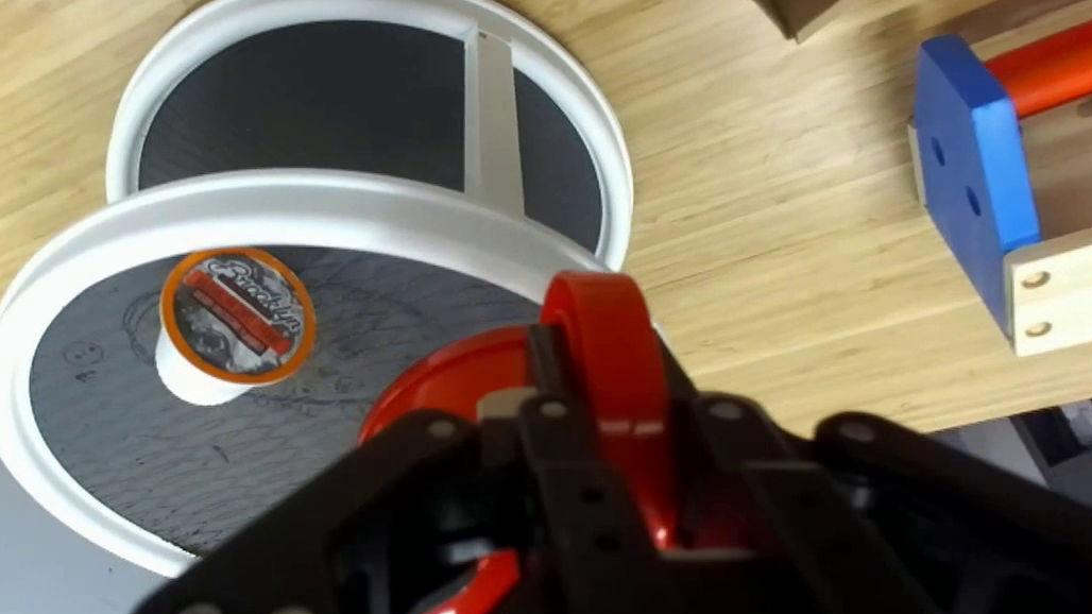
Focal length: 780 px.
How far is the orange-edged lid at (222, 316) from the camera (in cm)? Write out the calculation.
Actual span ≈ 4.8 cm
Endpoints: (161, 316), (314, 316)
Span in pixels = 314 - 161 = 153 px
Distance = focal length * actual span / span in pixels = 780 * 4.8 / 153 = 24.5 cm
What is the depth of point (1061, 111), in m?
0.408
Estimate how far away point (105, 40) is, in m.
0.401
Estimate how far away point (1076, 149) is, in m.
0.410
